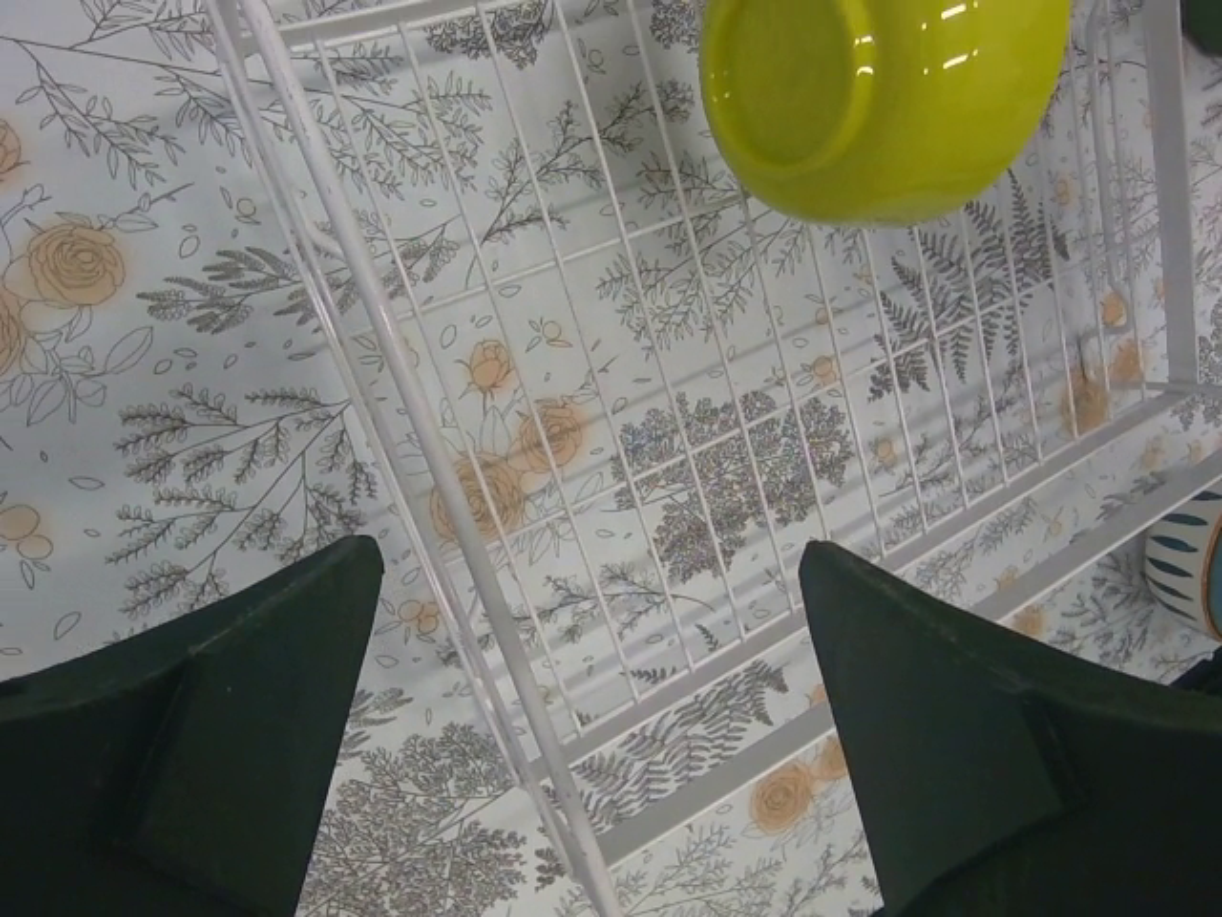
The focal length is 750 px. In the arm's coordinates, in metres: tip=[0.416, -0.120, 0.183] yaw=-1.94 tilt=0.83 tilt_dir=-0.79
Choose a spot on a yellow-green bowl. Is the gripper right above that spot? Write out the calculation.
Yellow-green bowl: pixel (871, 113)
Going straight down, the gripper lands at: (428, 458)
Error right in the picture ≈ 0.095 m
Error up in the picture ≈ 0.106 m
Picture right, in the arm's axes = (cos(yaw), sin(yaw)) = (cos(-1.94), sin(-1.94)) = (-0.361, -0.933)
Picture up, in the arm's axes = (-sin(yaw), cos(yaw)) = (0.933, -0.361)
Move = error right × picture right + error up × picture up = 0.095 × (-0.361, -0.933) + 0.106 × (0.933, -0.361) = (0.065, -0.127) m
Target = tip + move = (0.416, -0.120) + (0.065, -0.127) = (0.481, -0.247) m
Distance to move = √(0.065² + (-0.127)²) = 0.143 m
Lined up (within 0.02 m)? 0.143 ≥ 0.02, so no
